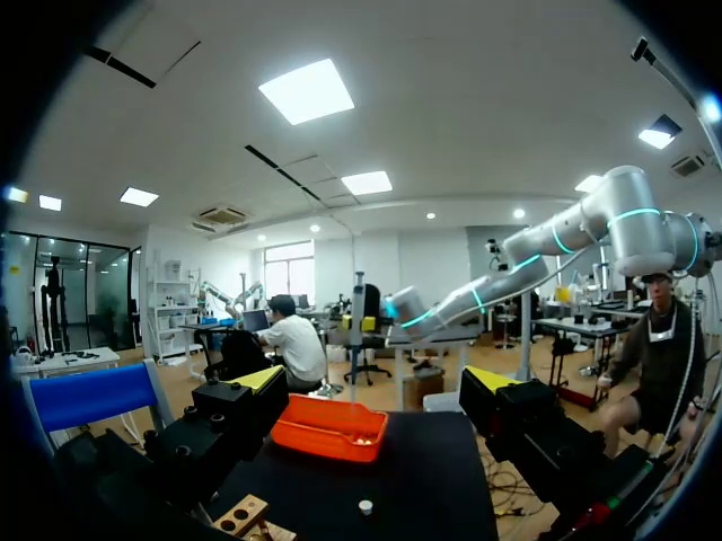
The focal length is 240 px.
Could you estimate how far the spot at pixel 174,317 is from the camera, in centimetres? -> 330.8 centimetres
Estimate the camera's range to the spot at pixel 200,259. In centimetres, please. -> 423.4 centimetres
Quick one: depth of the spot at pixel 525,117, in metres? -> 1.501 metres
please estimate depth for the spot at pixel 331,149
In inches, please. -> 87.8 inches
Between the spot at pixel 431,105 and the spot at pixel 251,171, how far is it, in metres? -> 2.127 metres
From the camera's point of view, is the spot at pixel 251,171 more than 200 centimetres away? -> yes
